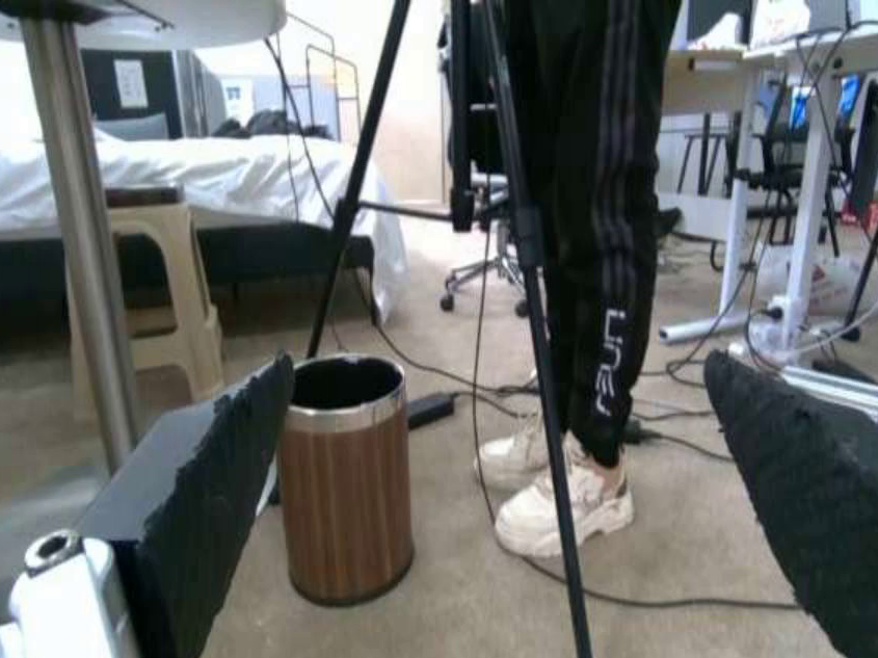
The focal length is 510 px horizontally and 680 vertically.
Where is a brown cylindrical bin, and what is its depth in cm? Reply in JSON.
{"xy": [344, 443], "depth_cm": 73.4}
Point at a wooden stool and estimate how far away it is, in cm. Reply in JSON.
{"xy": [181, 334], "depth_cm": 147.5}
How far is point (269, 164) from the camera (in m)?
1.864
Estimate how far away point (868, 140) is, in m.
1.750
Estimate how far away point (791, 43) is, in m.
1.558
